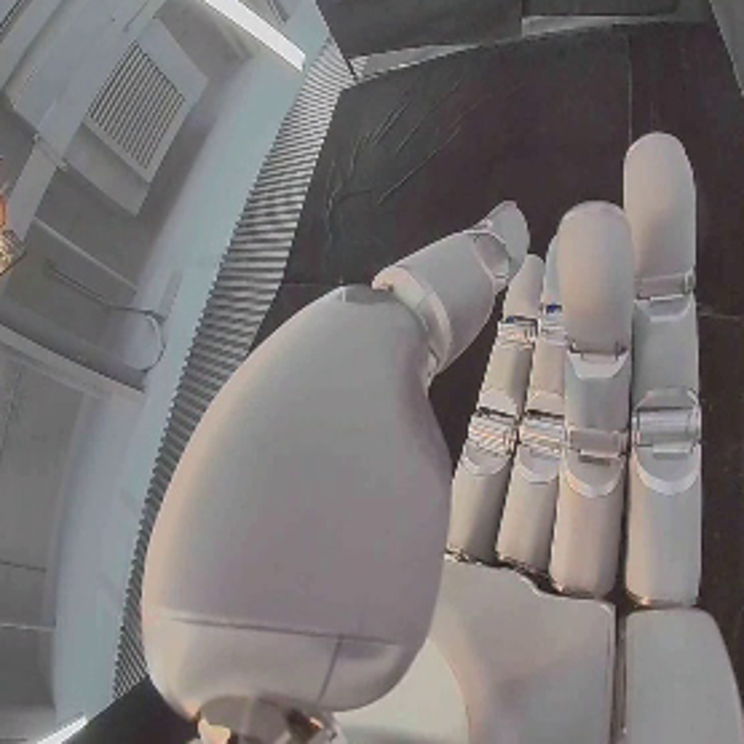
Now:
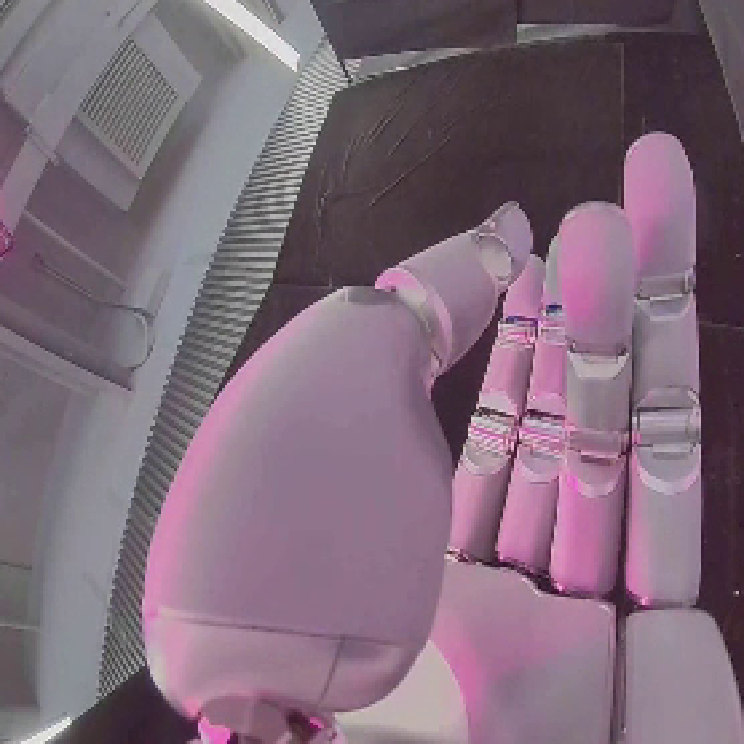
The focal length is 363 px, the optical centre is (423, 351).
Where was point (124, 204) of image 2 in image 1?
[133, 209]
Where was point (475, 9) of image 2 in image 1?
[479, 3]
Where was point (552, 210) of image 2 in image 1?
[555, 207]
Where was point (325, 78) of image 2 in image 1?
[330, 78]
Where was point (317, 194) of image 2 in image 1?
[325, 193]
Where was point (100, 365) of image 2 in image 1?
[112, 368]
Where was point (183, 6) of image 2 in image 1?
[187, 9]
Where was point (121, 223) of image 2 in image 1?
[131, 227]
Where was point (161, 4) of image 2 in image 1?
[166, 7]
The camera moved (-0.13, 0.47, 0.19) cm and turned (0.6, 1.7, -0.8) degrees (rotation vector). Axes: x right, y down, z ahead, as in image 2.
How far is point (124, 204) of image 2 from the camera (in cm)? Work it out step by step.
In image 1: (133, 209)
Lens distortion: too large to triangulate
Depth by eye ~ 136.2 cm
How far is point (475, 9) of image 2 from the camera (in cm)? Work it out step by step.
In image 1: (479, 3)
Lens distortion: too large to triangulate
Depth by eye ~ 101.5 cm
